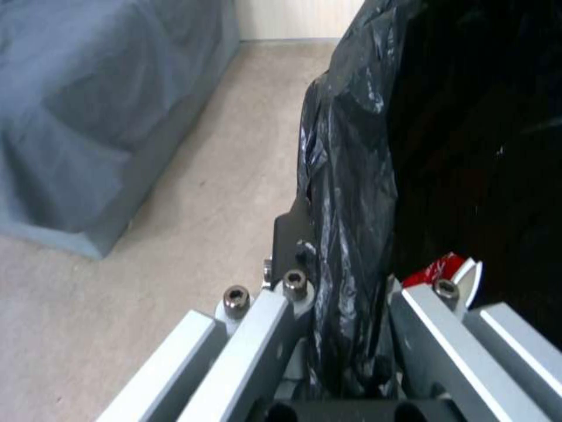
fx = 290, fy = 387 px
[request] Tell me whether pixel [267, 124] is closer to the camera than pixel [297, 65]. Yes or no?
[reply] Yes.
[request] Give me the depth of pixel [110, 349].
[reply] 19.6 in.
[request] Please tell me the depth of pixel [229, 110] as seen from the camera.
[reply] 33.0 in.
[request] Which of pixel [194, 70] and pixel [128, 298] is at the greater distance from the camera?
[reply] Pixel [194, 70].
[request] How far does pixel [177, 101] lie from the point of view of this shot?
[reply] 26.1 in.
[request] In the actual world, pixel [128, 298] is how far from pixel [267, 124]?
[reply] 17.8 in.
